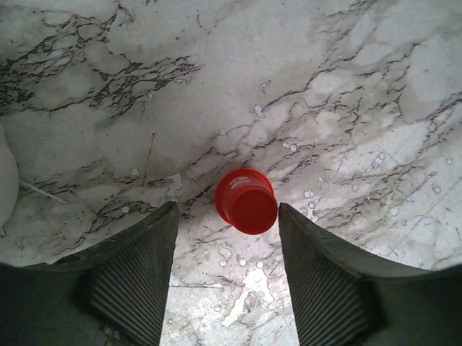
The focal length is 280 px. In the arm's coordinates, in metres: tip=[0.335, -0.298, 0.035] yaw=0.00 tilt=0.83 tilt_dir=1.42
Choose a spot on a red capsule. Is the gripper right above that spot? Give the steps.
Red capsule: at (245, 201)
Where the gripper would land: (218, 206)
Offset right in the picture ≈ 0.011 m
Offset up in the picture ≈ 0.005 m
Picture right, in the arm's axes = (cos(yaw), sin(yaw)) = (cos(0.00), sin(0.00)) = (1.000, 0.000)
Picture up, in the arm's axes = (-sin(yaw), cos(yaw)) = (0.000, 1.000)
Move = offset right · picture right + offset up · picture up = 0.011 · (1.000, 0.000) + 0.005 · (0.000, 1.000) = (0.011, 0.005) m
Goal = tip + move = (0.335, -0.298) + (0.011, 0.005) = (0.346, -0.293) m
Distance to move = √(0.011² + 0.005²) = 0.012 m
Lined up (within 0.02 m)? 0.012 < 0.02, so yes
